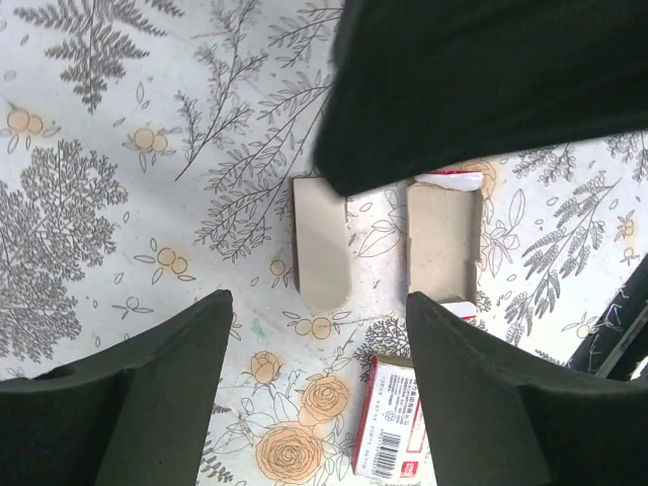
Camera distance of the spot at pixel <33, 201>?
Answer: About 19.7 cm.
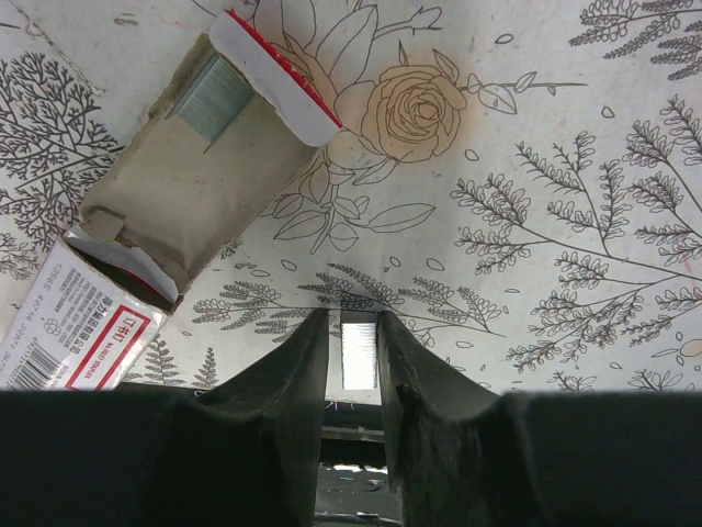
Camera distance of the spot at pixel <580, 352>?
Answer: About 16.0 cm.
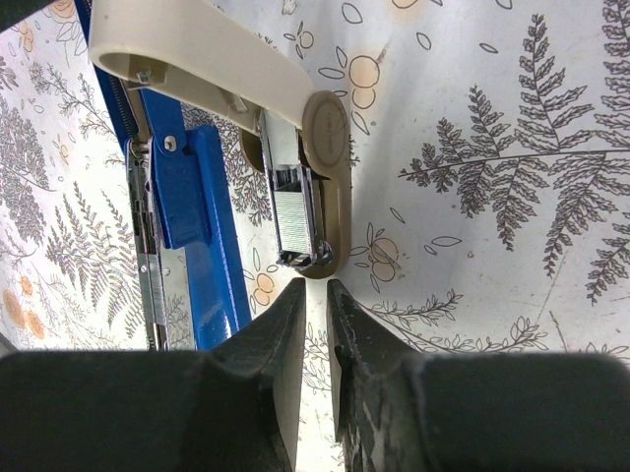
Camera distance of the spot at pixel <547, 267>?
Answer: About 11.0 cm.
